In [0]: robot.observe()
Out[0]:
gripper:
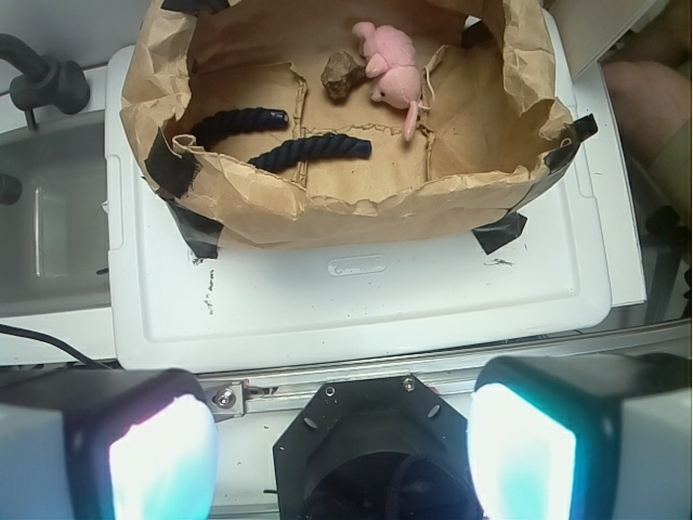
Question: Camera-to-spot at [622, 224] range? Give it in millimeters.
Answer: 294

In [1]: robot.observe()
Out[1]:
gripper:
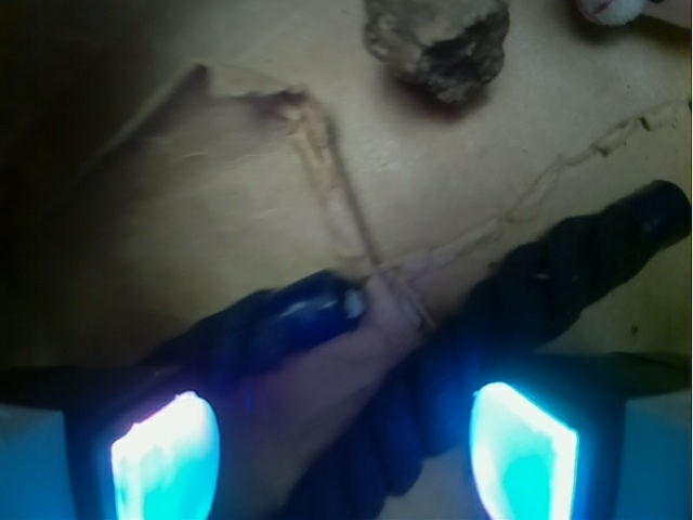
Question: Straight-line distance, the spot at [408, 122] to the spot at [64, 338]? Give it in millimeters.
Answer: 107

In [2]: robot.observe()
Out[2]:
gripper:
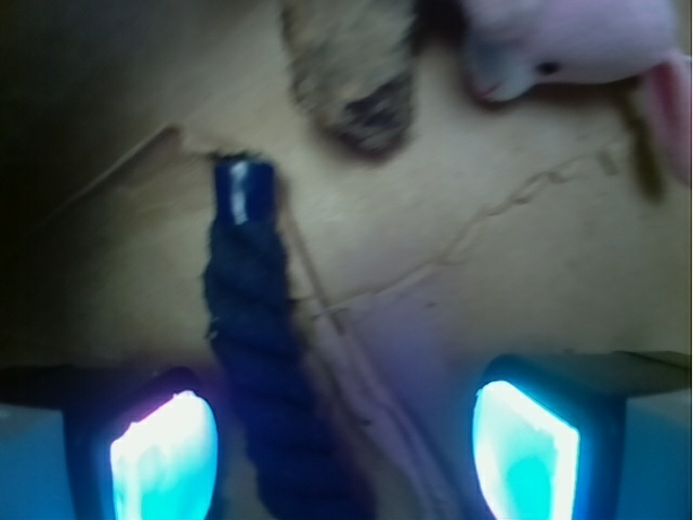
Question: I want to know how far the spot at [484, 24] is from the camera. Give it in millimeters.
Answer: 61

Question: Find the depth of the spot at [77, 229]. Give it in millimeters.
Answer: 86

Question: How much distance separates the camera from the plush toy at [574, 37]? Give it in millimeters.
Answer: 59

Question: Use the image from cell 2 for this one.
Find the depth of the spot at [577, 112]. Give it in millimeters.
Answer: 83

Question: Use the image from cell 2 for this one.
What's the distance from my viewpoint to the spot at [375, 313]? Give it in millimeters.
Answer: 87

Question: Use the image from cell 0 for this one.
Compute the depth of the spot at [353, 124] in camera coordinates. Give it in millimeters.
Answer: 310

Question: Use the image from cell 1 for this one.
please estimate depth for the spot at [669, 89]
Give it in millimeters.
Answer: 67

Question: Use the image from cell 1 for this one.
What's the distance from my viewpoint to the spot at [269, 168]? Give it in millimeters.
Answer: 81

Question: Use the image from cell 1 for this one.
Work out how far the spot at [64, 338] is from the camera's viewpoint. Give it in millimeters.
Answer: 95

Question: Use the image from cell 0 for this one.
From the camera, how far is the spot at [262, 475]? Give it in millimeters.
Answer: 283

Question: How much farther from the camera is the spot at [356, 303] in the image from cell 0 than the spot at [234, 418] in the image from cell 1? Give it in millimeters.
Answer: 206

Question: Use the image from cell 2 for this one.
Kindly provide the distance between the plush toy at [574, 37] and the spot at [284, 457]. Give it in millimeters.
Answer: 103

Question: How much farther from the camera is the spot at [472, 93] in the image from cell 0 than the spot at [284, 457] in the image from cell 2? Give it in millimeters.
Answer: 226

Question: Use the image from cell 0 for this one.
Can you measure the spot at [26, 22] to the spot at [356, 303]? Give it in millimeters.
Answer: 367

